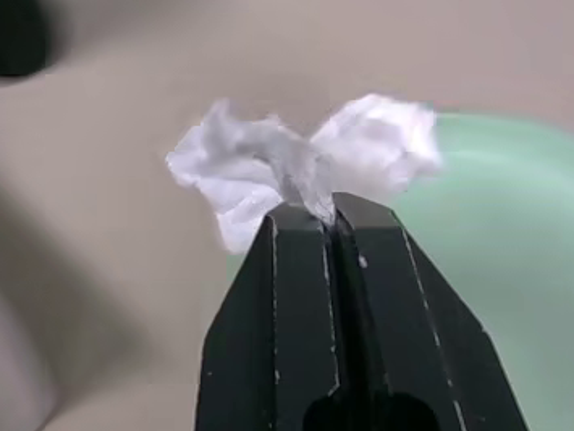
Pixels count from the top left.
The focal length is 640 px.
Between the spot at (28,365) and the spot at (343,317), the object deeper in the scene is the spot at (28,365).
The distance from the camera to the spot at (265,352) is 2.6 inches.
The camera sees the spot at (288,244) at a depth of 3.1 inches.
The range from the camera to the spot at (434,359) is 2.6 inches.
